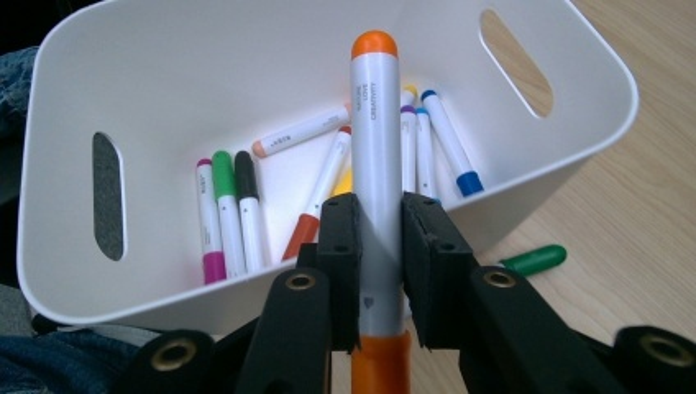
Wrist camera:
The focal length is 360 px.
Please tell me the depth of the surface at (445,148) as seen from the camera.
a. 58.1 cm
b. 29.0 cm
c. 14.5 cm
b
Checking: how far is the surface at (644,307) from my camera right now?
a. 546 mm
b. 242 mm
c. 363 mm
b
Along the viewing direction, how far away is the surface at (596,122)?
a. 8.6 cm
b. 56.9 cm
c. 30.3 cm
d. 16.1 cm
d
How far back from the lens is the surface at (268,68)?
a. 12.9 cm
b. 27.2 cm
b
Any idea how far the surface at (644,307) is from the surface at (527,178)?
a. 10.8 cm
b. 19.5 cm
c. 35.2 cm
b
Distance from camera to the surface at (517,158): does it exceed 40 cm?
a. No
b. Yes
a
